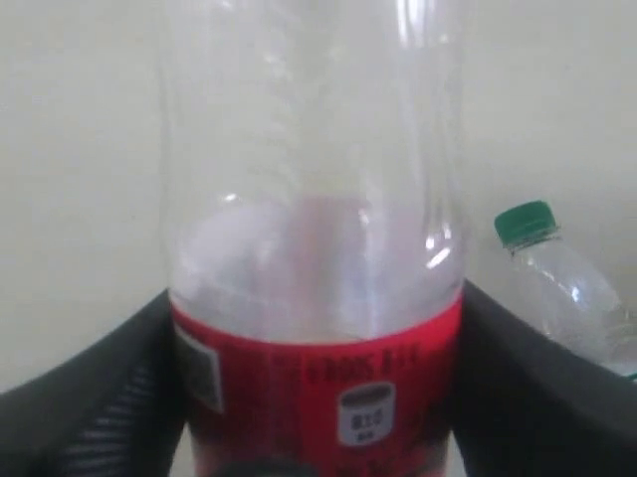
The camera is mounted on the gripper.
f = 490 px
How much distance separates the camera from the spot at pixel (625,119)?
It's 35.3 cm away.
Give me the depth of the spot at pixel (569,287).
Depth: 29.7 cm.
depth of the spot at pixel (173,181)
Roughly 35.0 cm from the viewpoint.
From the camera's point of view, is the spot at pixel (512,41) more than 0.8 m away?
nope
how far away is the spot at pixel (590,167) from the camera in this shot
Around 34.1 cm.
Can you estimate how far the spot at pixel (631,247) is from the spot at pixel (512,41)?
Straight line: 17.4 cm.
